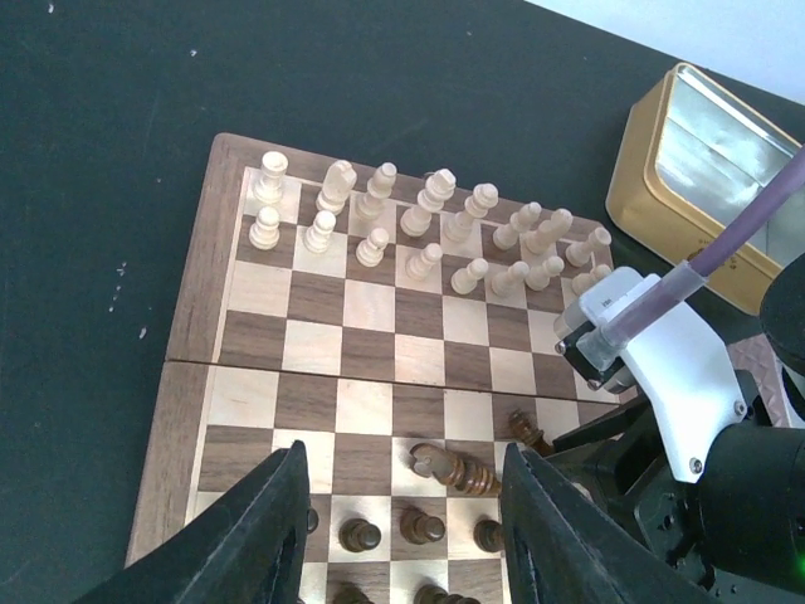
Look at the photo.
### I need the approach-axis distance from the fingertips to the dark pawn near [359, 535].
0.082 meters

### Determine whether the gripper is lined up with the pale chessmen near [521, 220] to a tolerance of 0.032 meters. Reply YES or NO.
NO

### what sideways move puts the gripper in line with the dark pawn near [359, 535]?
0.022 meters left

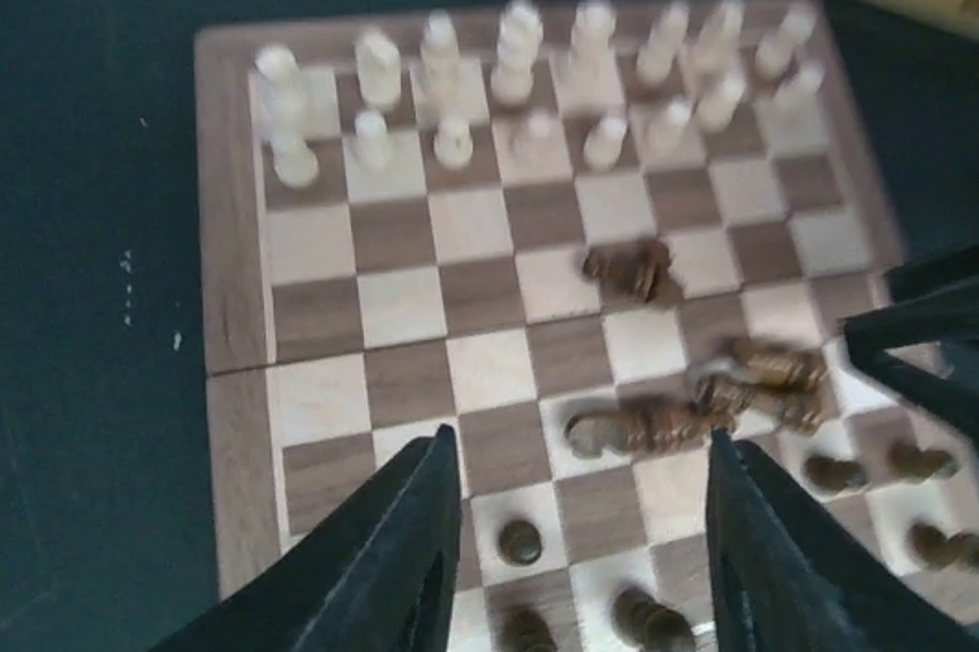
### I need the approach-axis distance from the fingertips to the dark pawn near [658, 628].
0.070 meters

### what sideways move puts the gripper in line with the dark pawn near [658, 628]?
0.021 meters right

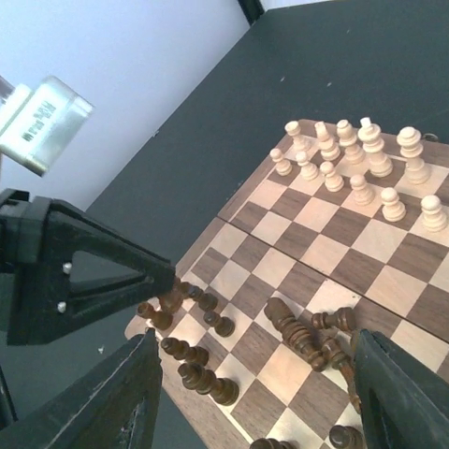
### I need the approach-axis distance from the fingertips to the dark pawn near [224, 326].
0.148 meters

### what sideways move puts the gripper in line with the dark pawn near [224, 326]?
0.022 meters left

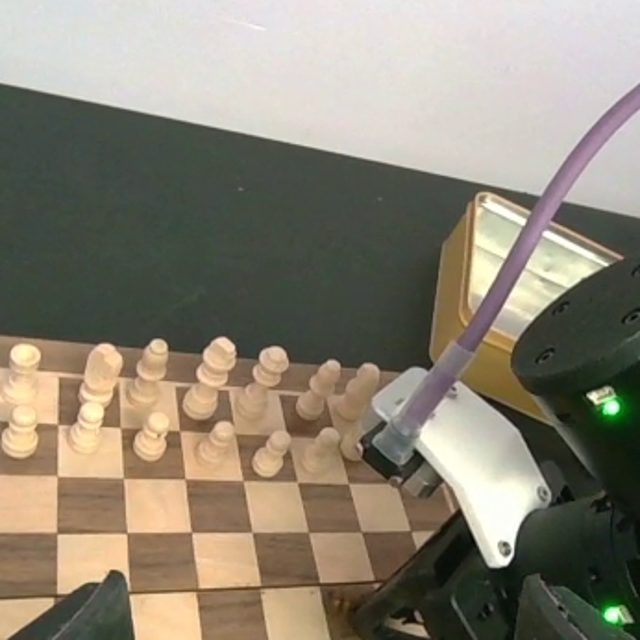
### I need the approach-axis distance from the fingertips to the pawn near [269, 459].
0.250 meters

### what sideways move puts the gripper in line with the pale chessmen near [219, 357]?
0.056 meters left

